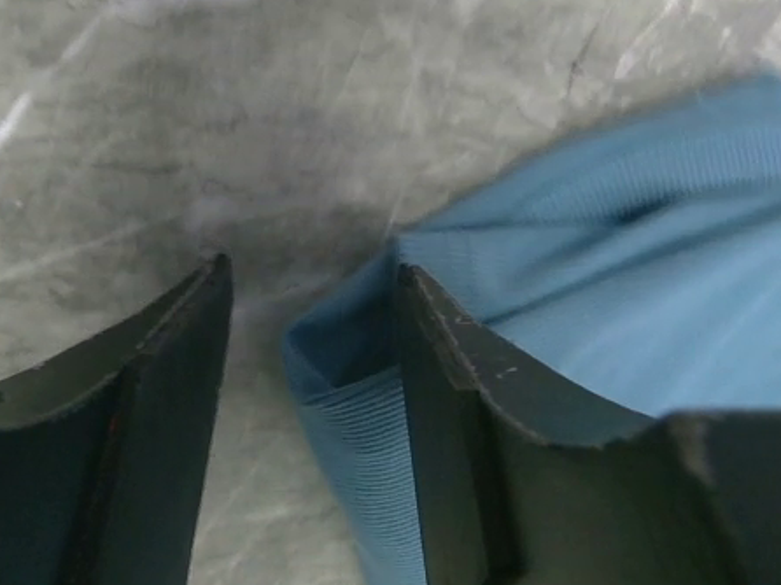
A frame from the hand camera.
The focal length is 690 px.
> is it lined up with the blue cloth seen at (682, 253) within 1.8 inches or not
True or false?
false
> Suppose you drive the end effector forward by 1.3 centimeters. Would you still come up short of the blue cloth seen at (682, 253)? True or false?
true
